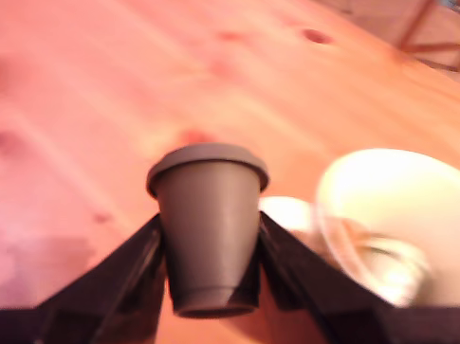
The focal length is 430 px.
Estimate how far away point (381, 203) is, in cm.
21.2
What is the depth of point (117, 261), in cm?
9.6
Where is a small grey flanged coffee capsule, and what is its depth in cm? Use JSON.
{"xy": [208, 226], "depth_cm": 10.7}
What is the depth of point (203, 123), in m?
0.30
